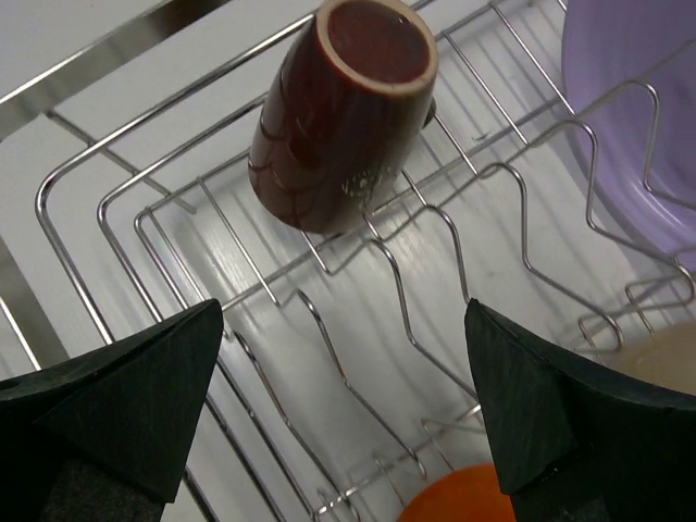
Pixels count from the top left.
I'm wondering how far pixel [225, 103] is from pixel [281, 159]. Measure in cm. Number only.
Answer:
10.6
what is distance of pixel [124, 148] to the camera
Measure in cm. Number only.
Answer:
24.5
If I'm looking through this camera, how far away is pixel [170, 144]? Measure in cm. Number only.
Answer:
24.5
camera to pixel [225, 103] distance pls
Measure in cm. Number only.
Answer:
24.6
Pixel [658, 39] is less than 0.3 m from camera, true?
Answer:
Yes
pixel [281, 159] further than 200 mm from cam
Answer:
No
